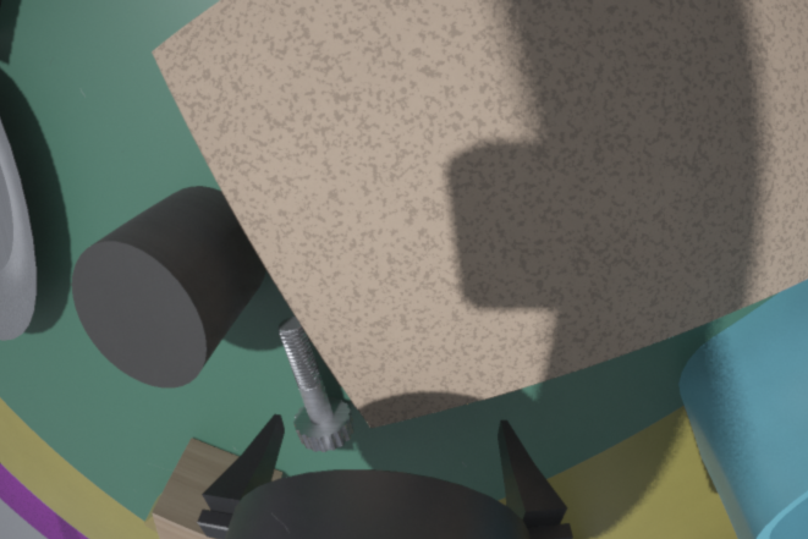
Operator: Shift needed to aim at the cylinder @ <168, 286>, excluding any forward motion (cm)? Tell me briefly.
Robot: 5.3 cm to the left and 7.1 cm up.
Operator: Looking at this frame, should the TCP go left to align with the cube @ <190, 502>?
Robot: Yes.
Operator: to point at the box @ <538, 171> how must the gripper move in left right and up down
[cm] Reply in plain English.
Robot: Needs 4.0 cm to the right and 9.4 cm up to point at the box @ <538, 171>.
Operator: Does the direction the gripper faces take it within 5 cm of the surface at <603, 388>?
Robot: No.
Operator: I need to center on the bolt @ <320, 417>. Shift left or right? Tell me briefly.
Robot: Looks like left.
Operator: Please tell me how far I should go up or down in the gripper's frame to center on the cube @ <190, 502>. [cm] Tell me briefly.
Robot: Just 5.3 cm down.
